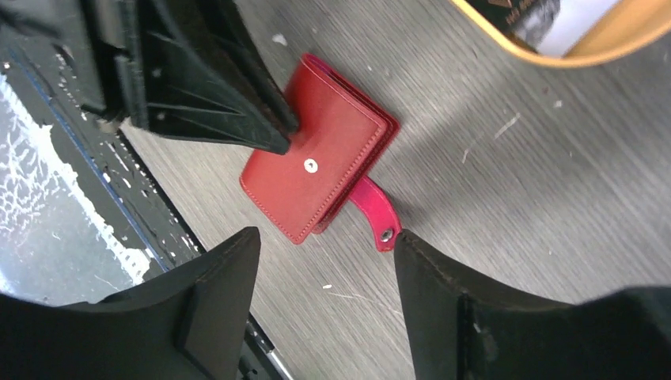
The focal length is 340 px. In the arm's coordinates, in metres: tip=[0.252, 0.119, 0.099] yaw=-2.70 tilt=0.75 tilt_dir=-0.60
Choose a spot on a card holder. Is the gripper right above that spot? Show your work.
Card holder: at (299, 185)
Going straight down, the gripper lands at: (381, 194)
Offset right in the picture ≈ -0.050 m
Offset up in the picture ≈ 0.005 m
Picture right, in the arm's axes = (cos(yaw), sin(yaw)) = (cos(-2.70), sin(-2.70)) = (-0.904, -0.427)
Picture up, in the arm's axes = (-sin(yaw), cos(yaw)) = (0.427, -0.904)
Move = offset right × picture right + offset up × picture up = -0.050 × (-0.904, -0.427) + 0.005 × (0.427, -0.904) = (0.047, 0.017) m
Target = tip + move = (0.252, 0.119) + (0.047, 0.017) = (0.299, 0.136) m
Length of the move = √(0.047² + 0.017²) = 0.050 m
Lined up (within 0.02 m)? 0.050 ≥ 0.02, so no
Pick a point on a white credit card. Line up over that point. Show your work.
White credit card: at (560, 20)
Going straight down, the gripper lands at: (381, 194)
Offset right in the picture ≈ 0.086 m
Offset up in the picture ≈ 0.092 m
Picture right, in the arm's axes = (cos(yaw), sin(yaw)) = (cos(-2.70), sin(-2.70)) = (-0.904, -0.427)
Picture up, in the arm's axes = (-sin(yaw), cos(yaw)) = (0.427, -0.904)
Move = offset right × picture right + offset up × picture up = 0.086 × (-0.904, -0.427) + 0.092 × (0.427, -0.904) = (-0.038, -0.120) m
Target = tip + move = (0.252, 0.119) + (-0.038, -0.120) = (0.214, -0.001) m
Length of the move = √((-0.038)² + (-0.120)²) = 0.126 m
Lined up before moving (within 0.02 m)? 0.126 ≥ 0.02, so no
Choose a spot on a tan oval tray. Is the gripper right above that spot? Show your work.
Tan oval tray: at (634, 24)
Going straight down, the gripper lands at: (381, 194)
Offset right in the picture ≈ 0.113 m
Offset up in the picture ≈ 0.088 m
Picture right, in the arm's axes = (cos(yaw), sin(yaw)) = (cos(-2.70), sin(-2.70)) = (-0.904, -0.427)
Picture up, in the arm's axes = (-sin(yaw), cos(yaw)) = (0.427, -0.904)
Move = offset right × picture right + offset up × picture up = 0.113 × (-0.904, -0.427) + 0.088 × (0.427, -0.904) = (-0.065, -0.128) m
Target = tip + move = (0.252, 0.119) + (-0.065, -0.128) = (0.187, -0.009) m
Length of the move = √((-0.065)² + (-0.128)²) = 0.144 m
Lined up (within 0.02 m)? 0.144 ≥ 0.02, so no
